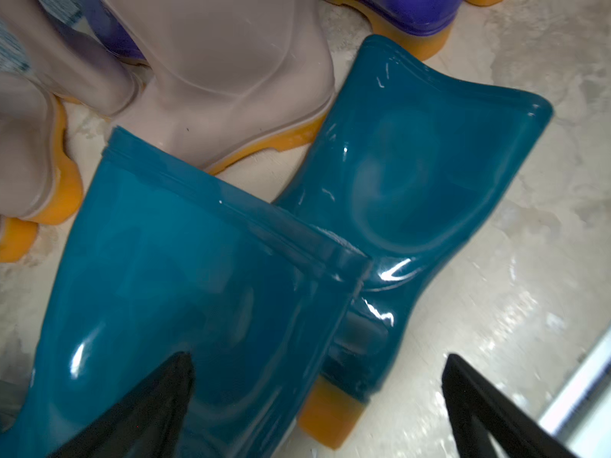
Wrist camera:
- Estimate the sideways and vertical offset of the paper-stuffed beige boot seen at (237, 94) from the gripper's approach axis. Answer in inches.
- Left 2.5 in; up 3.2 in.
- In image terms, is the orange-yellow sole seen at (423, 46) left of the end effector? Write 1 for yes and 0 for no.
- 0
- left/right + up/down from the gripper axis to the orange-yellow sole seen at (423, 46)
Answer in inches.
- Right 4.0 in; up 4.7 in.
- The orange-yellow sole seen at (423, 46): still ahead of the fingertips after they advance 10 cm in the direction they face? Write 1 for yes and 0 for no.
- 1
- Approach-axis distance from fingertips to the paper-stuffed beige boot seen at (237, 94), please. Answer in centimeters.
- 16.1 cm.
